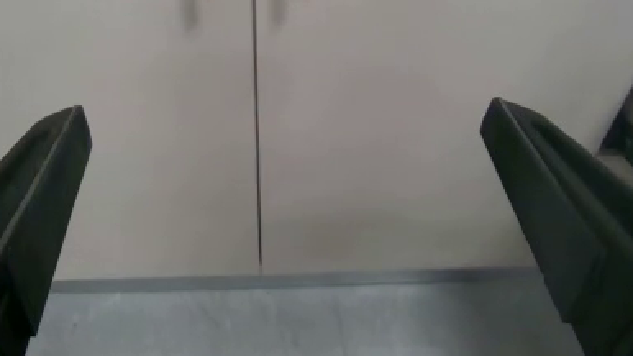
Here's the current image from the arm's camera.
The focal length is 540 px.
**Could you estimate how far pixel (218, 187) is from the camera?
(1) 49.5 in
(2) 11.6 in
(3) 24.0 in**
(3)

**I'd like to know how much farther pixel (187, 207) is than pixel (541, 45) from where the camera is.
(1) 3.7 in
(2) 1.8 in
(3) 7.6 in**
(1)

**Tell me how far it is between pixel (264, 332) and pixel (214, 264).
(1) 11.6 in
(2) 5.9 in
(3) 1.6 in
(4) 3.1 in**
(2)

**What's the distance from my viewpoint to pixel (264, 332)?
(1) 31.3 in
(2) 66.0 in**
(1)

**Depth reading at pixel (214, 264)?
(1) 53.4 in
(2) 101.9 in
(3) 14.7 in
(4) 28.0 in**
(4)

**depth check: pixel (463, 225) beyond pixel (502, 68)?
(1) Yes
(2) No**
(1)

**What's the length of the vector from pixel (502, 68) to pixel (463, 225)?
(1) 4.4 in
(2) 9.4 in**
(2)

